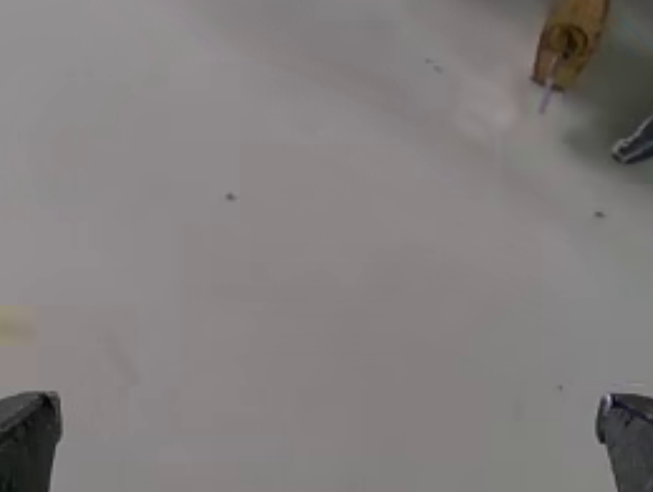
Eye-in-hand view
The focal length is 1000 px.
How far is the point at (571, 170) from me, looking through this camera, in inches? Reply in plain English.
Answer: Its depth is about 8.3 in.
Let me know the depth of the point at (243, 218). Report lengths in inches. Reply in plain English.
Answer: Roughly 7.2 in from the viewpoint.
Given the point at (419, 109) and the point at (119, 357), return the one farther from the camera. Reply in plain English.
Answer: Looks like the point at (419, 109).
